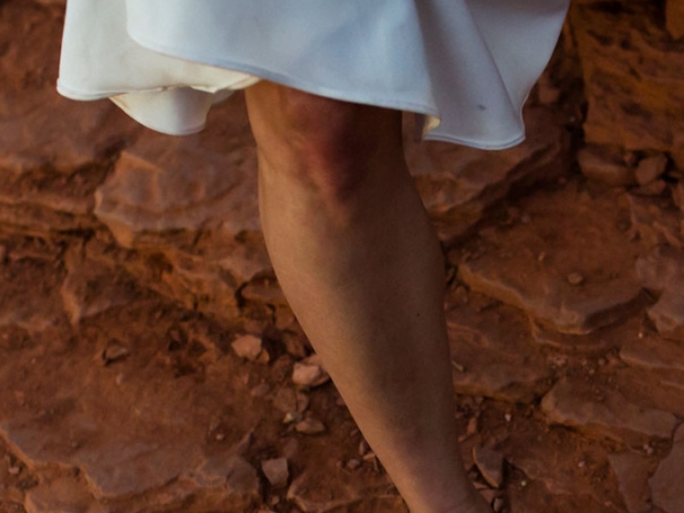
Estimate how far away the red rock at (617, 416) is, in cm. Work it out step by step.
Opposite edges: (544, 395), (671, 438)
True span ≈ 23.8 cm
Span in pixels = √((671 − 544)² + (438 − 395)²) = 134 px
Focal length ≈ 1200 px
Distance from the camera = focal length × true span ÷ span in pixels = 1200 × 23.8 ÷ 134 = 213.1 cm
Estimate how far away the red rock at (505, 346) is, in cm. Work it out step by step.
Opposite edges: (452, 376), (552, 376)
True span ≈ 18.4 cm
Span in pixels = 552 − 452 = 100 px
Distance from the camera = focal length × true span ÷ span in pixels = 1200 × 18.4 ÷ 100 = 220.8 cm
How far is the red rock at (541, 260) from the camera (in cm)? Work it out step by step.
Opposite edges: (458, 270), (636, 270)
True span ≈ 33.7 cm
Span in pixels = 636 − 458 = 178 px
Distance from the camera = focal length × true span ÷ span in pixels = 1200 × 33.7 ÷ 178 = 227.2 cm
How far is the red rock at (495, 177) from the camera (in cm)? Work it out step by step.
Opposite edges: (421, 197), (570, 138)
True span ≈ 31.0 cm
Span in pixels = √((570 − 421)² + (197 − 138)²) = 160 px
Distance from the camera = focal length × true span ÷ span in pixels = 1200 × 31.0 ÷ 160 = 232.5 cm
